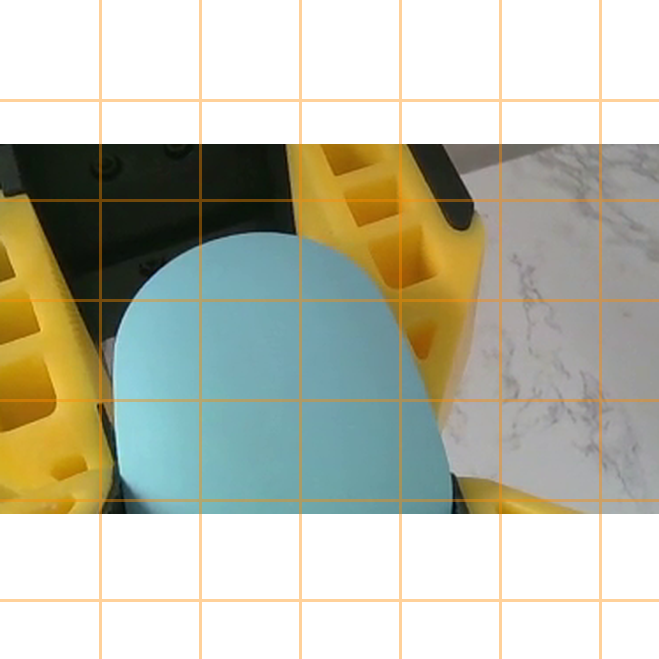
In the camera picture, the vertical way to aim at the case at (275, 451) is up.
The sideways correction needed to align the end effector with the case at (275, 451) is two millimetres to the left.
